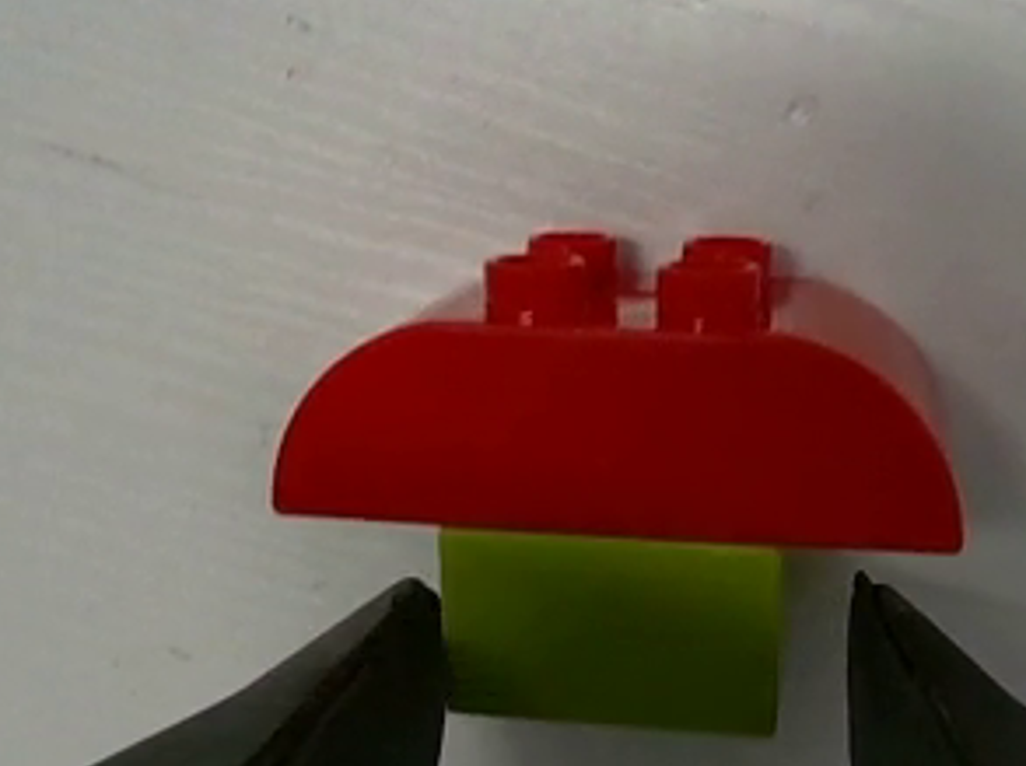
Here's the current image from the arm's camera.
Operator: Which should a helper touch first if told to work through the objects from left to right in this photo, the red arched lego at (726, 407) or the green lego at (565, 627)?
Robot: The green lego.
Operator: After trading the spots of the red arched lego at (726, 407) and the green lego at (565, 627), which way would the green lego at (565, 627) have moved in the picture, right or left?
Robot: Right.
